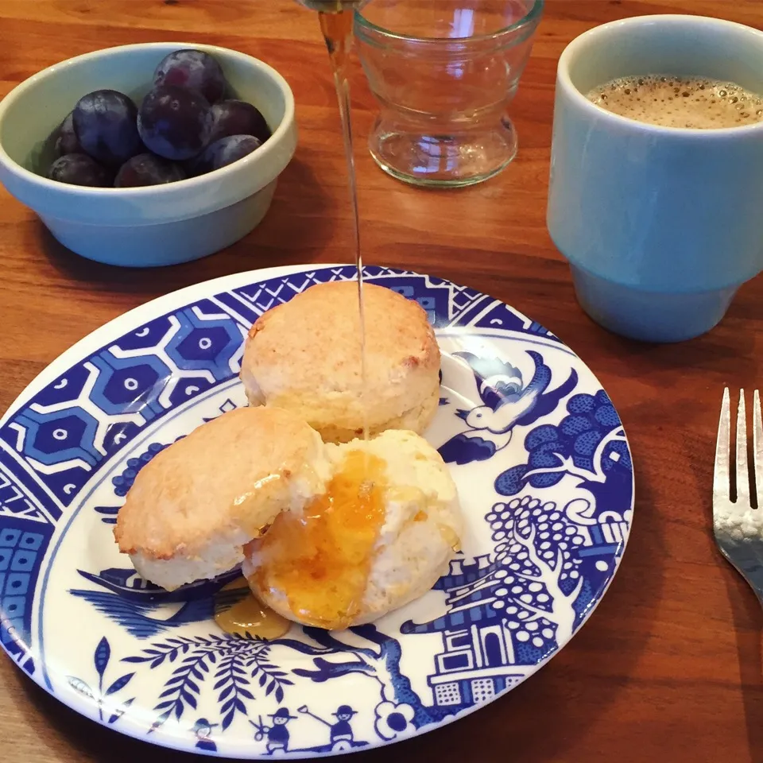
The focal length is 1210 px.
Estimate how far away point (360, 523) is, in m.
0.36
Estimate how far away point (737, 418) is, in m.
0.41
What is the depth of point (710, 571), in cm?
37.0
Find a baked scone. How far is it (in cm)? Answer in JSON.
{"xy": [361, 536], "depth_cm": 35.4}
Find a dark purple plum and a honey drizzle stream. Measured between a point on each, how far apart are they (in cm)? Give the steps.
Dark purple plum: pixel (107, 126), depth ~ 48.2 cm
Honey drizzle stream: pixel (340, 67), depth ~ 37.1 cm
Offset in the image plane ~ 9.6 cm
Depth offset = 48.2 - 37.1 = 11.1 cm
Straight-line distance = sqrt(offset in the image plane**2 + depth offset**2) = sqrt(9.6**2 + 11.1**2) = 14.7 cm
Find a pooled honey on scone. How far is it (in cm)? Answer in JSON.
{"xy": [327, 545], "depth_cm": 35.6}
